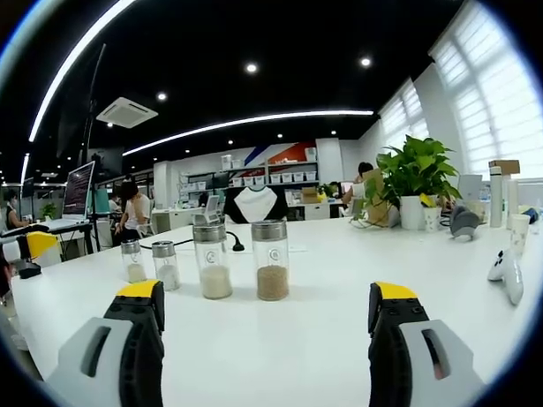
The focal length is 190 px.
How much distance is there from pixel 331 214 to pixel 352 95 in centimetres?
246.7

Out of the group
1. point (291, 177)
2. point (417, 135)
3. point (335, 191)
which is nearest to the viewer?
point (417, 135)

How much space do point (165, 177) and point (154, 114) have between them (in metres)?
3.205

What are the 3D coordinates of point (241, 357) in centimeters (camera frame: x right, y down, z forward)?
(-2.9, 15.7, 14.0)

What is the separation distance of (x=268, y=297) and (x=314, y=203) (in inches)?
104.38

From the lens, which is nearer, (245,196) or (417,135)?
(245,196)

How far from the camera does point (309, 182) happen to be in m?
4.859

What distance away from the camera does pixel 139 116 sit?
2.347 m

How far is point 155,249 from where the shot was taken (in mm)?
276

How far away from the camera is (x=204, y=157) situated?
18.156 feet

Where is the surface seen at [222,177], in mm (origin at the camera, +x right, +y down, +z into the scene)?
(-1040, -558, 3811)

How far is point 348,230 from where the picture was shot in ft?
2.329

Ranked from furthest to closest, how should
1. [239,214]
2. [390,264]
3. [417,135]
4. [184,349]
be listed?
[417,135] → [239,214] → [390,264] → [184,349]

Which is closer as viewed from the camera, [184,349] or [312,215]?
[184,349]

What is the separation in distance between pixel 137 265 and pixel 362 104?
4457mm

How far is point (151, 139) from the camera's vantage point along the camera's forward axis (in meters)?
4.069

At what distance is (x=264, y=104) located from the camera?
3.498 meters

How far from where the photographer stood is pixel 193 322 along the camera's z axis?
0.647ft

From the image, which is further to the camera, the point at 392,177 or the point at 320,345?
the point at 392,177

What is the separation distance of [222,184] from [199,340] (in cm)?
381.2

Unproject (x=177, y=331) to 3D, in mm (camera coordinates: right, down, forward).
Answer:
(-116, 162, 172)

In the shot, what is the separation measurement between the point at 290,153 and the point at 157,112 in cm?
360.6

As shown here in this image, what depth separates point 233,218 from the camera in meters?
1.334
